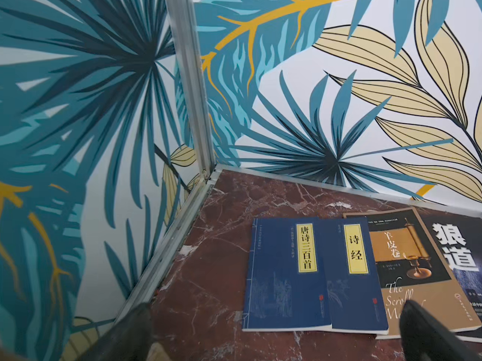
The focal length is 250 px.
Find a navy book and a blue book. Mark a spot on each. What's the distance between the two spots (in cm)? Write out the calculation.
Navy book: pixel (285, 294), depth ≈ 38.7 cm
Blue book: pixel (356, 308), depth ≈ 37.5 cm
Offset in the image plane ≈ 10.8 cm
Depth offset = 38.7 - 37.5 = 1.2 cm
Straight-line distance = √(offset in the image plane² + depth offset²) = √(10.8² + 1.2²) = 10.9 cm
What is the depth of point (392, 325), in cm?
36.6
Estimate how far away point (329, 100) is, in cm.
48.7
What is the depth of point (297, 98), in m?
0.50
